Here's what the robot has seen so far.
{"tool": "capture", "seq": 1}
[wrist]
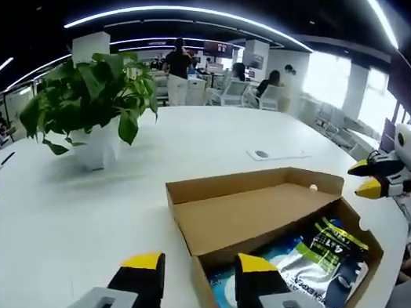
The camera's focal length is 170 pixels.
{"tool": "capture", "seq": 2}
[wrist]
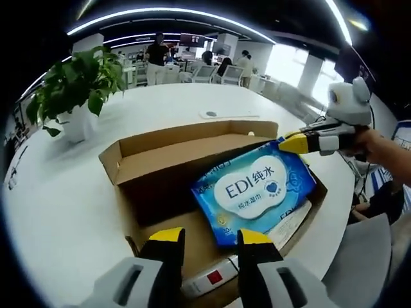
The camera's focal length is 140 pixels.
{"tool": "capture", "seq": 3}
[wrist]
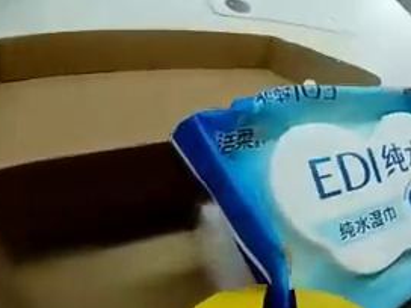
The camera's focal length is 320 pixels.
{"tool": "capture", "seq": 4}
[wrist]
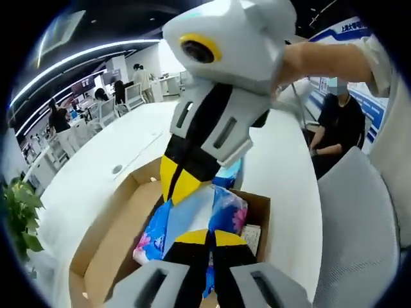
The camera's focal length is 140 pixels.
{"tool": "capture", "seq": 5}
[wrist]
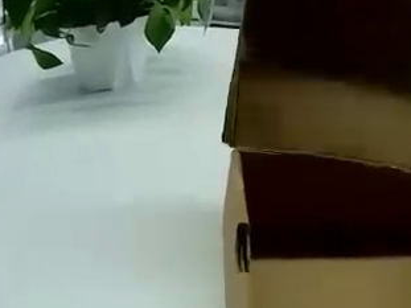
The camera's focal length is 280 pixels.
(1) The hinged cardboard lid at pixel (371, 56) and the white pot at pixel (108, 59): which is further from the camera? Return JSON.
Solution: {"value": "white pot"}
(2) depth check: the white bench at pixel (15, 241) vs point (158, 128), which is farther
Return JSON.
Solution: {"value": "point (158, 128)"}
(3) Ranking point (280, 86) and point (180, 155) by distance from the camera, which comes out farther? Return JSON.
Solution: {"value": "point (180, 155)"}
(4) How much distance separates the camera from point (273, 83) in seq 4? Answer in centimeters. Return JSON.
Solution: {"value_cm": 7.4}
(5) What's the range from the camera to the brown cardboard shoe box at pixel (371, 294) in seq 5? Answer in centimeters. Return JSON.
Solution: {"value_cm": 16.5}
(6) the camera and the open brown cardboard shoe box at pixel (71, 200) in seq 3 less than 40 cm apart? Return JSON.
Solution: {"value": true}
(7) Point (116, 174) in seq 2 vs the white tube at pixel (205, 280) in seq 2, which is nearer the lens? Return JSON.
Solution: {"value": "white tube at pixel (205, 280) in seq 2"}
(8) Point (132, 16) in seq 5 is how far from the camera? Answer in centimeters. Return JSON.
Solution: {"value_cm": 38.4}
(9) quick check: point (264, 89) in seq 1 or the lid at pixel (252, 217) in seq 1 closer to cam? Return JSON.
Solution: {"value": "lid at pixel (252, 217) in seq 1"}
